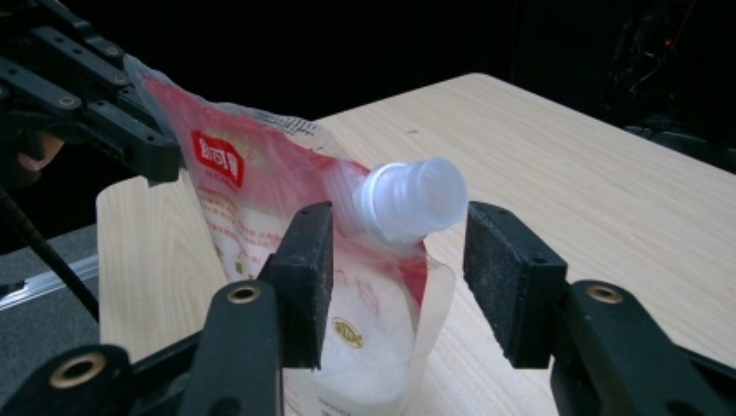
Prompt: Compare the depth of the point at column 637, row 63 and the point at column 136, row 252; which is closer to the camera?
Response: The point at column 136, row 252.

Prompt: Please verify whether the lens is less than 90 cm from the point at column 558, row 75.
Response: No.

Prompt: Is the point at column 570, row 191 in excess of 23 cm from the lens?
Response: Yes.

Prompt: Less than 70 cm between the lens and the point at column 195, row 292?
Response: Yes.

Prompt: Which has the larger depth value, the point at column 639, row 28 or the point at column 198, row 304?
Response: The point at column 639, row 28.

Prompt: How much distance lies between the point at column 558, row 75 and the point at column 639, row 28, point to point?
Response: 43 cm.

